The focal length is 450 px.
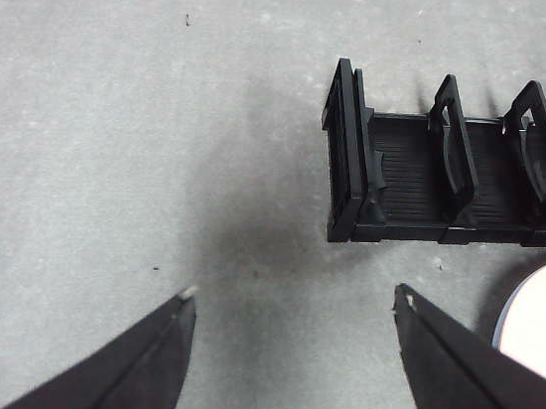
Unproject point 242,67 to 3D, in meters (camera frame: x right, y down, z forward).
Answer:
(-0.029, -0.130, 0.426)

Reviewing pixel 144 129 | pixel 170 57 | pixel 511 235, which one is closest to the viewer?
pixel 511 235

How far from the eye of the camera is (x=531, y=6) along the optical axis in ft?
1.621

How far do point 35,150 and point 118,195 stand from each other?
0.079 metres

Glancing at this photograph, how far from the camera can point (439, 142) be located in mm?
377

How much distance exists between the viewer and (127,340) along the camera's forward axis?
0.095 m

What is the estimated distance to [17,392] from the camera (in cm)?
29.8

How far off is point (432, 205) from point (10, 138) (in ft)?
1.143

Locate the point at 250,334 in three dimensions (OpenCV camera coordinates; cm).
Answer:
(-1.6, 9.1, 32.2)

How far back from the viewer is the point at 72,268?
33.4cm

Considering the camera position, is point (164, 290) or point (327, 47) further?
point (327, 47)

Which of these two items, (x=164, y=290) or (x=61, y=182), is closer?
(x=164, y=290)

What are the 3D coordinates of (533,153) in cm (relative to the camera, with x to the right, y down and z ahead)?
(21.2, -4.2, 35.8)

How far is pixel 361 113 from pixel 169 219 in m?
0.167

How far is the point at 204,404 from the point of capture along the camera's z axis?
0.302m

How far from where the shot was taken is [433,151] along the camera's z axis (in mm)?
386

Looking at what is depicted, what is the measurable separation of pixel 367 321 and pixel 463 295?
8.0 cm

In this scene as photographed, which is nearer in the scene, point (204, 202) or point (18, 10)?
point (204, 202)

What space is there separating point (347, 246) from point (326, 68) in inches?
7.19

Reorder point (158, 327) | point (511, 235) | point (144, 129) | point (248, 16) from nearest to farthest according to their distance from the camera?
1. point (158, 327)
2. point (511, 235)
3. point (144, 129)
4. point (248, 16)

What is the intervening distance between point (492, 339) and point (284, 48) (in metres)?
0.315

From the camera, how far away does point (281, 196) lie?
370 millimetres

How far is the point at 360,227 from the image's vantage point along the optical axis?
337mm
